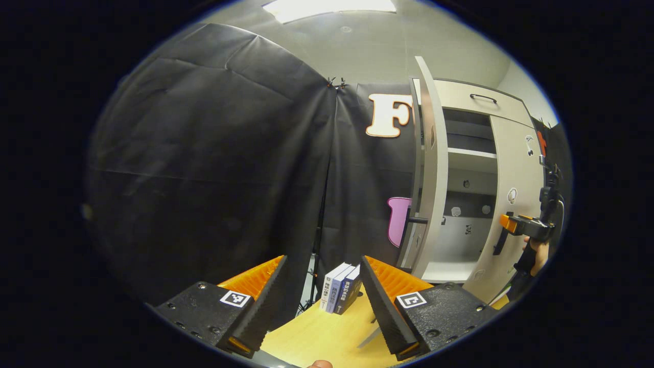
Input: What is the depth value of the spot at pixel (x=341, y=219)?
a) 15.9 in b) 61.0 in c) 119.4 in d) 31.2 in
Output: d
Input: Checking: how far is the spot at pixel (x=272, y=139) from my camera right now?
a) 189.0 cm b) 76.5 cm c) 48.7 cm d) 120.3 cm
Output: c
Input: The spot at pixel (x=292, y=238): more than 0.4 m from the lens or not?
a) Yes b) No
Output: a
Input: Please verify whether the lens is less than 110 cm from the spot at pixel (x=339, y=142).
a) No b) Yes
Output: b
